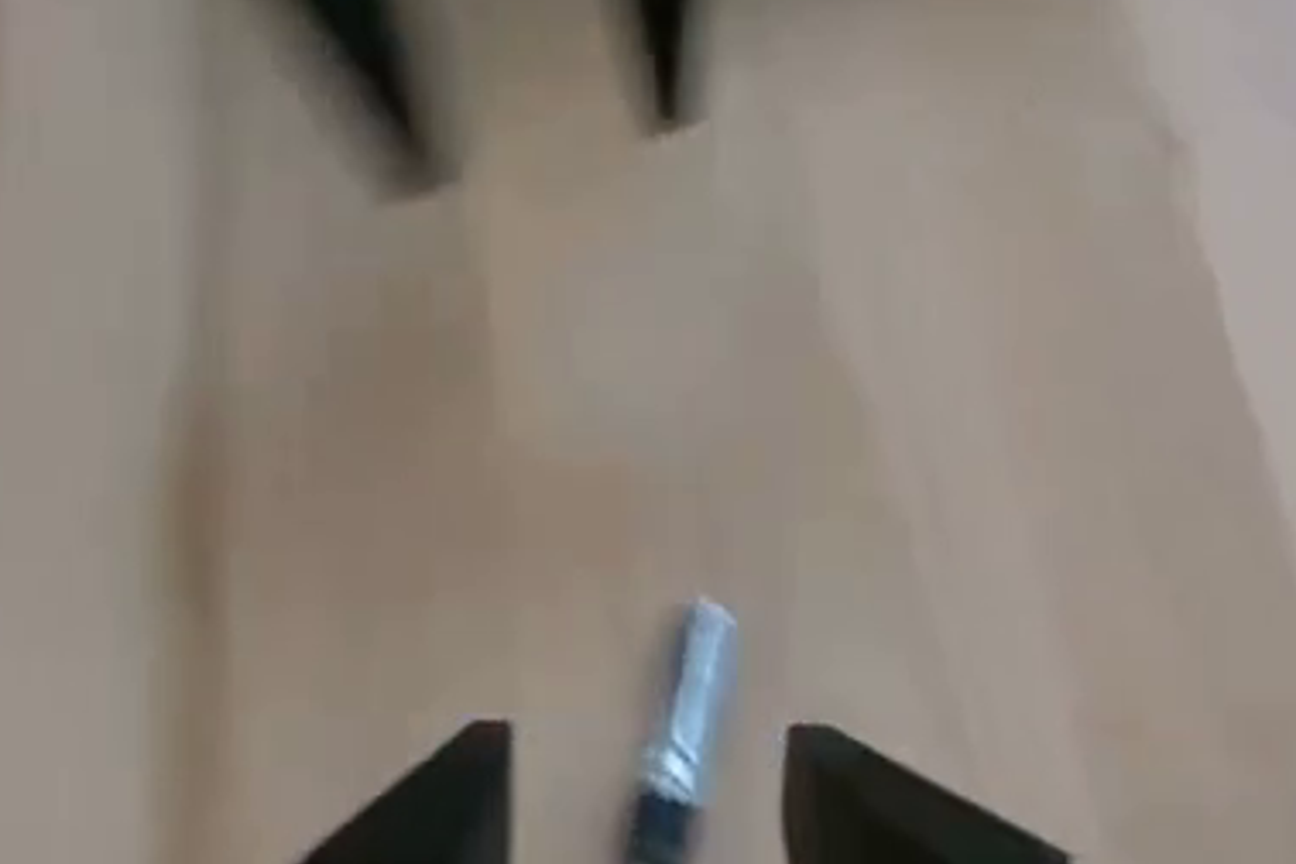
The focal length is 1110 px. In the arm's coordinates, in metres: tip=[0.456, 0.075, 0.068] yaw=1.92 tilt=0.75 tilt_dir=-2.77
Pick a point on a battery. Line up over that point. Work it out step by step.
Battery: pixel (687, 735)
Where the gripper would land: (629, 857)
Offset right in the image ~ 0.009 m
Offset up in the image ~ 0.020 m
Image right, in the arm's axes = (cos(yaw), sin(yaw)) = (cos(1.92), sin(1.92)) = (-0.342, 0.940)
Image up, in the arm's axes = (-sin(yaw), cos(yaw)) = (-0.940, -0.342)
Move = offset right * image right + offset up * image up = 0.009 * (-0.342, 0.940) + 0.020 * (-0.940, -0.342) = (-0.022, 0.002) m
Goal = tip + move = (0.456, 0.075) + (-0.022, 0.002) = (0.434, 0.077) m
Distance to move = sqrt((-0.022)**2 + 0.002**2) = 0.022 m
Lined up already (within 0.02 m)? 0.022 >= 0.02, so no
